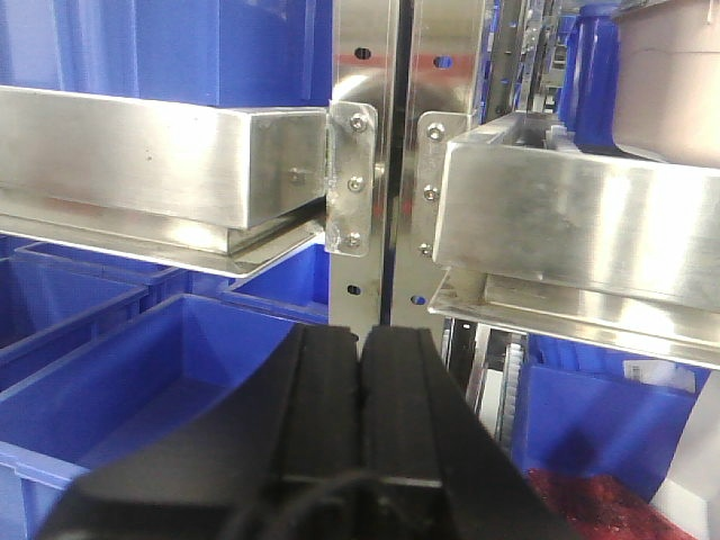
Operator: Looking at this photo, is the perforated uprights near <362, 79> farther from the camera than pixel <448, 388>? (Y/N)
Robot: Y
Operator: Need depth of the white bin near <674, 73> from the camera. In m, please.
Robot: Looks like 0.476 m.
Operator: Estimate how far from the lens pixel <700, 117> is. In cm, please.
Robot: Estimated at 45.4 cm.
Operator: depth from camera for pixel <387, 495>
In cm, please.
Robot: I'd say 6.8 cm.
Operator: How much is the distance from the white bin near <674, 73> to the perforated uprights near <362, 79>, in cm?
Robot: About 27.4 cm.
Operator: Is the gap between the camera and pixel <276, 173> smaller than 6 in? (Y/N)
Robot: N
